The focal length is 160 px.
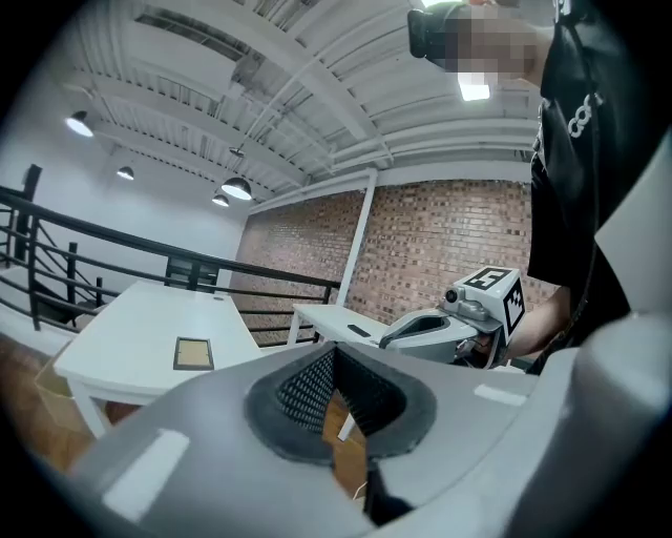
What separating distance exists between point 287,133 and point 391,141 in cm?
156.2

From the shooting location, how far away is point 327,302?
6.370 feet

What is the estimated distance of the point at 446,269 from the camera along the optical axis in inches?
51.03

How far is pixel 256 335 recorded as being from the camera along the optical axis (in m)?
3.312

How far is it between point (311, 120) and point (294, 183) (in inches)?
57.99

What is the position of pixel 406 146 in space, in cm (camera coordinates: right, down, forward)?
(76.4, -128.7, 137.5)

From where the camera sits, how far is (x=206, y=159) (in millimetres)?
2761

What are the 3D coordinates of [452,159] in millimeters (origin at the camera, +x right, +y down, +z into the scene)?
(1375, -1268, 1406)

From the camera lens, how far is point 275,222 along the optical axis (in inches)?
149.77

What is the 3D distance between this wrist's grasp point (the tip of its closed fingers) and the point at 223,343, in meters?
0.583

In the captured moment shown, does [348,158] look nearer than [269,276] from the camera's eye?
No

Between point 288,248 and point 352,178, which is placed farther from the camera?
point 288,248

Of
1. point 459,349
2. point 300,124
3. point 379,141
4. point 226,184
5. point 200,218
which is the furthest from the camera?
point 200,218

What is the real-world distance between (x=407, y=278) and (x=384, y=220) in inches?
30.24

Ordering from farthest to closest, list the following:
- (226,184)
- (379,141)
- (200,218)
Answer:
(200,218), (226,184), (379,141)

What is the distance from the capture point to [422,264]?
145.6cm

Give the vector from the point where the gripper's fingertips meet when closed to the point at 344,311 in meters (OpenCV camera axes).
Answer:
(0.080, 0.382, 1.366)

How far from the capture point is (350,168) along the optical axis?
2.315 m

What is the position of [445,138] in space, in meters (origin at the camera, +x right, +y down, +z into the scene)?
(1.075, -1.254, 1.103)

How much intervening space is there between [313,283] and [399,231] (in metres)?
1.120

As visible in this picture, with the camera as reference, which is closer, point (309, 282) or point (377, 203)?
point (309, 282)

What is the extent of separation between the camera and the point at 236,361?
398 mm

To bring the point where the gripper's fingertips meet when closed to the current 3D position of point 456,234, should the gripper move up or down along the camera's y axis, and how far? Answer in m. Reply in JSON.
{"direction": "up", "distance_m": 0.353}

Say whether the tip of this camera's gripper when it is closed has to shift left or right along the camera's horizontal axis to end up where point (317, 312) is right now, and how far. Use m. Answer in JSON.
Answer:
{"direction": "left", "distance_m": 0.152}

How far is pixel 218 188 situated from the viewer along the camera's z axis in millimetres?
4011

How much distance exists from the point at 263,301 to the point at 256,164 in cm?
313.1

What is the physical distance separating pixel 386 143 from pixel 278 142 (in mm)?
1841
